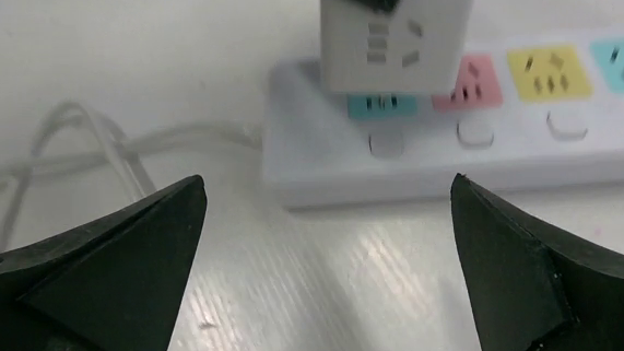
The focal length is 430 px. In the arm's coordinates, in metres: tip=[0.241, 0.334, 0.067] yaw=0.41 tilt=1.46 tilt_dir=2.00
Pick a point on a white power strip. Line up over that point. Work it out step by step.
White power strip: at (556, 109)
Going straight down, the gripper lands at: (348, 246)
Gap right in the image: about 0.097 m
Gap up in the image: about 0.048 m
Image right, in the arm's axes = (cos(yaw), sin(yaw)) = (cos(0.41), sin(0.41)) = (0.917, 0.399)
Image up, in the arm's axes = (-sin(yaw), cos(yaw)) = (-0.399, 0.917)
Move = gap right * image right + gap up * image up = 0.097 * (0.917, 0.399) + 0.048 * (-0.399, 0.917) = (0.070, 0.083) m
Target = tip + move = (0.241, 0.334) + (0.070, 0.083) = (0.311, 0.417) m
Distance to move = sqrt(0.070^2 + 0.083^2) = 0.109 m
Lined up to begin with (within 0.02 m)? 0.109 >= 0.02, so no
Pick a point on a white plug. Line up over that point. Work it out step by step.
White plug: at (405, 49)
Going straight down, the gripper lands at: (348, 246)
Gap right in the image: about 0.032 m
Gap up in the image: about 0.053 m
Image right, in the arm's axes = (cos(yaw), sin(yaw)) = (cos(0.41), sin(0.41)) = (0.917, 0.399)
Image up, in the arm's axes = (-sin(yaw), cos(yaw)) = (-0.399, 0.917)
Move = gap right * image right + gap up * image up = 0.032 * (0.917, 0.399) + 0.053 * (-0.399, 0.917) = (0.008, 0.061) m
Target = tip + move = (0.241, 0.334) + (0.008, 0.061) = (0.249, 0.395) m
Distance to move = sqrt(0.008^2 + 0.061^2) = 0.062 m
Lined up to begin with (within 0.02 m)? 0.062 >= 0.02, so no
